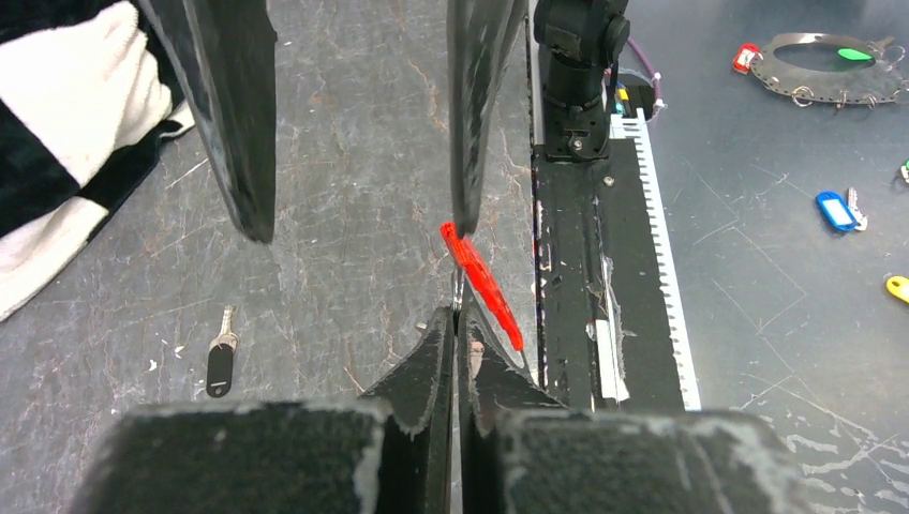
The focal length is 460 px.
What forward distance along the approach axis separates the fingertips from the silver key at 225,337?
13.6 cm.
